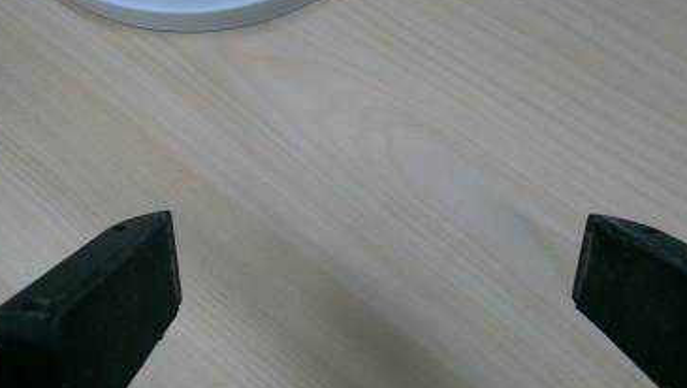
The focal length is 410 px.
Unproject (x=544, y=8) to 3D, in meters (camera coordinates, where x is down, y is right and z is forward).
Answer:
(-0.094, 0.102, 0.207)

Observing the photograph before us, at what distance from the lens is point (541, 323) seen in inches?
6.23

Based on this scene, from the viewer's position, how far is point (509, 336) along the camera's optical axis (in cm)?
15.6

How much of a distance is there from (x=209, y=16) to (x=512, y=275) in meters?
0.175

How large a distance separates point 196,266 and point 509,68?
0.545 feet

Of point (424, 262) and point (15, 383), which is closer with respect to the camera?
point (15, 383)

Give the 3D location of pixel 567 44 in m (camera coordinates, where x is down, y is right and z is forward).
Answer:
(-0.073, 0.109, 0.200)

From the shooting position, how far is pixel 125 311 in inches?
2.79

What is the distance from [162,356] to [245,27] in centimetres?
15.0

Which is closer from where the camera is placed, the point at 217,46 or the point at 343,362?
the point at 343,362

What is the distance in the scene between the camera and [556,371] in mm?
153

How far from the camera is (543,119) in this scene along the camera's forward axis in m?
0.187

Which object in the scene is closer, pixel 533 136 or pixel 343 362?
pixel 343 362

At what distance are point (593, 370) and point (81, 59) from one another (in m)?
0.255

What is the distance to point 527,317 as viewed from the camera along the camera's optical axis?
15.9 centimetres

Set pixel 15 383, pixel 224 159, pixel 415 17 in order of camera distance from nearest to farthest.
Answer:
pixel 15 383
pixel 224 159
pixel 415 17

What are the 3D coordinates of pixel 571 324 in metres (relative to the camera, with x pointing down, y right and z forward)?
(0.051, 0.088, 0.158)

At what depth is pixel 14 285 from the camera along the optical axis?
0.157m

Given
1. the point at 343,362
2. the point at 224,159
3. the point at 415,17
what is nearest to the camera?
the point at 343,362

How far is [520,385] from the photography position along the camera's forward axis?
151 mm

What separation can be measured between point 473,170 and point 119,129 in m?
0.156

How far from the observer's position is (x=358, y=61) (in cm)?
19.4

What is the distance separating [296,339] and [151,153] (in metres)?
0.100
